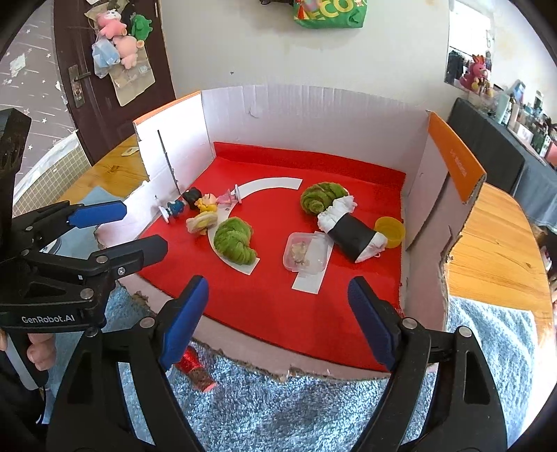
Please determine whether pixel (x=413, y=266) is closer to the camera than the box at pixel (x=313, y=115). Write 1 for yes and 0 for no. 1
